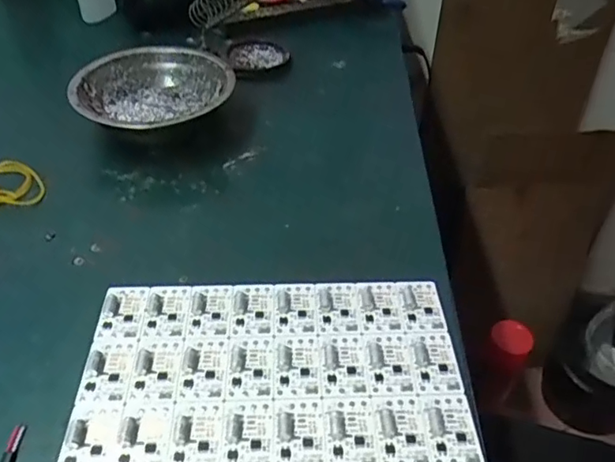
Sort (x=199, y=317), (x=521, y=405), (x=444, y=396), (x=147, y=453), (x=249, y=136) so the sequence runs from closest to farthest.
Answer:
(x=147, y=453) < (x=444, y=396) < (x=199, y=317) < (x=249, y=136) < (x=521, y=405)

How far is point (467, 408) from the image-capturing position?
0.287m

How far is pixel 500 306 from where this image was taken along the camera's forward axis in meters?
1.070

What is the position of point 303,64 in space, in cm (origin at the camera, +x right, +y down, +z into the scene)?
(-0.4, -16.2, 53.7)

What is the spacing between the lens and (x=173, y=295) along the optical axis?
0.338 metres

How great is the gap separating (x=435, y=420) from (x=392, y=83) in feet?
1.040

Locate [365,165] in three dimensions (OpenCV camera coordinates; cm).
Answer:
(4.4, -5.0, 42.3)

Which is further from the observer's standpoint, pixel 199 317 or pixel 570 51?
pixel 570 51

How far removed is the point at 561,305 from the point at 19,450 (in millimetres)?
1032

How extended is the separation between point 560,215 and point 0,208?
2.818ft

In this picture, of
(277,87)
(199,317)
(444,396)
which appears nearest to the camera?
(444,396)

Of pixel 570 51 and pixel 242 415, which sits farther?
pixel 570 51

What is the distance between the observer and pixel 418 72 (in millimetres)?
731

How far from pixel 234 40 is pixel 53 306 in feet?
1.126

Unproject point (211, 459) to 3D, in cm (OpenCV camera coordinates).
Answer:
(-4.6, 11.0, 26.4)

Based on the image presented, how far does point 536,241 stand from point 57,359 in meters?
0.879

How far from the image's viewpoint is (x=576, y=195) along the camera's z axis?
918mm

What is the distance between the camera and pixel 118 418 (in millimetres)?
278

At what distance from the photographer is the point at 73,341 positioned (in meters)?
0.311

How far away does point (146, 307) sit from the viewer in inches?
12.96

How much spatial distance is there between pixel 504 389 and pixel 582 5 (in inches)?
28.87

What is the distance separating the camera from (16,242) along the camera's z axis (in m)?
0.367

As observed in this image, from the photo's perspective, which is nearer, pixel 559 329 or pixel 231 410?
pixel 231 410
